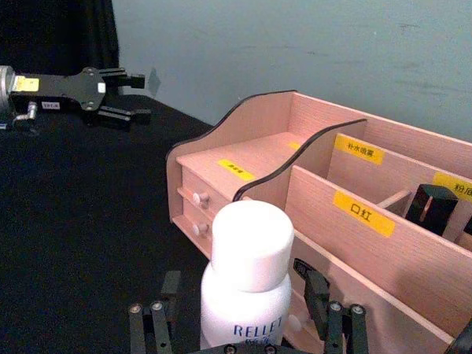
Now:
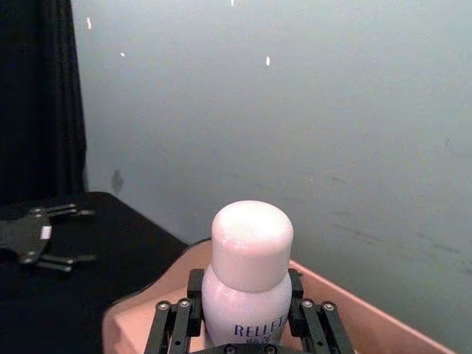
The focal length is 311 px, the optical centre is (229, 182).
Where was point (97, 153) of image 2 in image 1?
[131, 54]
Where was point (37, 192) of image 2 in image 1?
hidden
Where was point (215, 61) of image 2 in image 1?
out of view
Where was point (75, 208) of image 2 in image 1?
[124, 71]
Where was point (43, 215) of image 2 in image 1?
[96, 75]
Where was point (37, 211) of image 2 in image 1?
[90, 70]
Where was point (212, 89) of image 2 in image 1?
out of view
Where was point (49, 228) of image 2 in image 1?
[104, 85]
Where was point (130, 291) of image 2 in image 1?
hidden
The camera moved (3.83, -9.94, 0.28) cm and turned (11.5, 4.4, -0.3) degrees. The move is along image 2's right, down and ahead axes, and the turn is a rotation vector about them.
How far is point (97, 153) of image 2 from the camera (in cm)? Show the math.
In image 1: (131, 54)
Lens distortion: small
Without the rotation = (131, 54) rotated by (-11.5, -4.4, 0.3) degrees = (111, 119)
Disparity in y = 119 − 153 = -34 px
Pixels from centre = 119 − 182 = -63 px
Depth = (focal length × move down − pixels from centre × move ahead) ÷ disparity = (311 × (-9.94) − (-63) × 0.28) ÷ (-34) = (-3091.34 − (-17.64)) ÷ (-34) = -3073.7 ÷ (-34) = 90.4 cm
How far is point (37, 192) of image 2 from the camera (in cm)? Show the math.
In image 1: hidden, so can't triangulate
Estimated depth ≈ 91.7 cm
